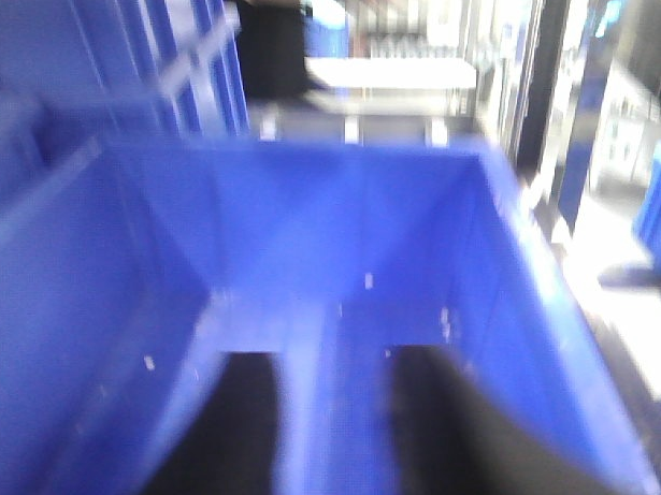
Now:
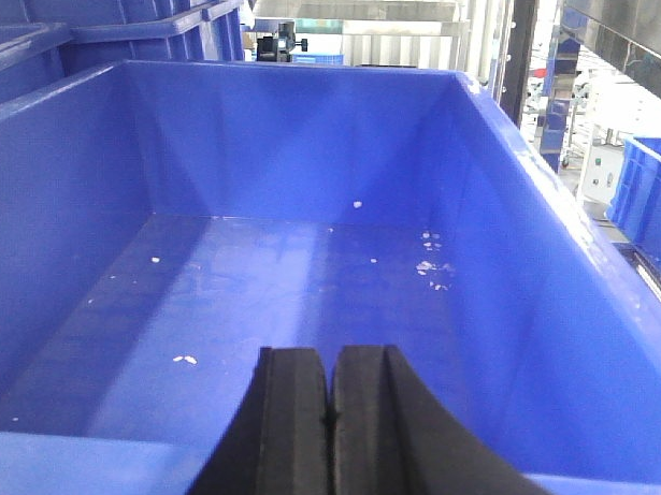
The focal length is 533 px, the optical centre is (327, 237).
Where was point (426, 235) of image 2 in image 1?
[444, 317]
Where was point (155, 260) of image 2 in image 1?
[149, 364]
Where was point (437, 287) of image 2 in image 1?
hidden
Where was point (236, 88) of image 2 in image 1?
[232, 168]
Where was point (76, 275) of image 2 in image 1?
[63, 403]
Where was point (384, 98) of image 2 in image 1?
[396, 177]
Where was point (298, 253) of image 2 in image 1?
[305, 348]
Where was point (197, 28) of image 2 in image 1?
[187, 79]
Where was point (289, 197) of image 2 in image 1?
[294, 274]
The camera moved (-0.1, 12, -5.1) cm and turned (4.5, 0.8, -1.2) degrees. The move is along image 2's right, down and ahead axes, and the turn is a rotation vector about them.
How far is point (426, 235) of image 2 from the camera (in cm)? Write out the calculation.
Same point in image 1: (444, 317)
Lens distortion: small
With the camera's turn undone = (444, 317) rotated by (-4.5, -0.8, 1.2) degrees = (436, 363)
Disparity in y = 363 - 235 = 128 px
Pixels from centre = 363 - 237 = 126 px
Depth = (focal length * move down - pixels from centre * move ahead) / disparity = (533 * 12 - 126 * (-5.1)) / 128 = (6396 - (-642.6)) / 128 = 7038.6 / 128 = 55.0 cm
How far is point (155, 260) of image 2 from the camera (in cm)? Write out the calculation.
Same point in image 1: (149, 364)
Lens distortion: small
With the camera's turn undone = (149, 364) rotated by (-4.5, -0.8, 1.2) degrees = (134, 406)
Disparity in y = 406 - 260 = 146 px
Pixels from centre = 406 - 237 = 169 px
Depth = (focal length * move down - pixels from centre * move ahead) / disparity = (533 * 12 - 169 * (-5.1)) / 146 = (6396 - (-861.9)) / 146 = 7257.9 / 146 = 49.7 cm
